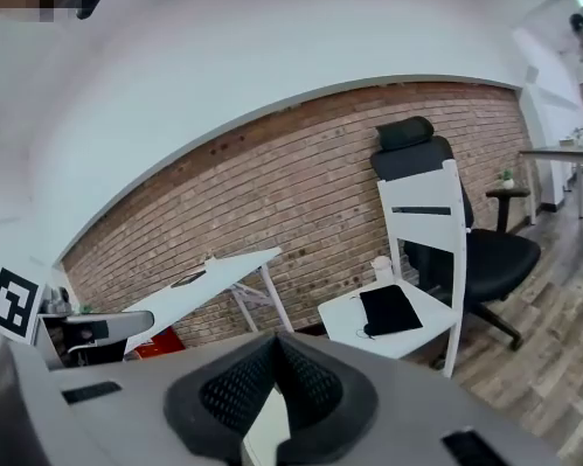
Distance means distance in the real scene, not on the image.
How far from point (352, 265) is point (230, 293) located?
786 mm

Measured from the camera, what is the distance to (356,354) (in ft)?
0.230

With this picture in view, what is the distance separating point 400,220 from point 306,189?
525 mm

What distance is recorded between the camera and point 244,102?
78.3 cm

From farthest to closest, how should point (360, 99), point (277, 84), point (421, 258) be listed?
1. point (360, 99)
2. point (277, 84)
3. point (421, 258)

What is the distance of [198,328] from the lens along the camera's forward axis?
1087 mm

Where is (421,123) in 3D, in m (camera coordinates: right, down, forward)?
(0.702, -0.601, 0.758)

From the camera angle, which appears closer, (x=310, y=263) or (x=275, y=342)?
(x=275, y=342)

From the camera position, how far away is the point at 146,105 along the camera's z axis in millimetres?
753

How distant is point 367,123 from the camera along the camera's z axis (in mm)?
922

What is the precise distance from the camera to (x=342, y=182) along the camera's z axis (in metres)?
0.971

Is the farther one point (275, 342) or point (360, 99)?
point (360, 99)

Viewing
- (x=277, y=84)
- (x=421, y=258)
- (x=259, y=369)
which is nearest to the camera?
(x=259, y=369)

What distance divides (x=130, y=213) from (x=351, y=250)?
5.020 ft

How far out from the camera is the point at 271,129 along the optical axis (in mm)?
930

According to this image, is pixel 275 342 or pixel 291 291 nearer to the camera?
pixel 275 342

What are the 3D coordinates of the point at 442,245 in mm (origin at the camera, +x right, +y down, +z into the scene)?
(434, 30, 422)

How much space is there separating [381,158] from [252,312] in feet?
3.910

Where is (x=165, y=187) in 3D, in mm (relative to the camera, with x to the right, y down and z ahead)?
(-806, -306, 967)

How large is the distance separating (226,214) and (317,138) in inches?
26.83

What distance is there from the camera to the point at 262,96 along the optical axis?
0.780 m

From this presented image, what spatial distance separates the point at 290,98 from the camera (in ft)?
2.617

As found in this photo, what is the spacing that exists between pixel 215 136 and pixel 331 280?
1084 millimetres
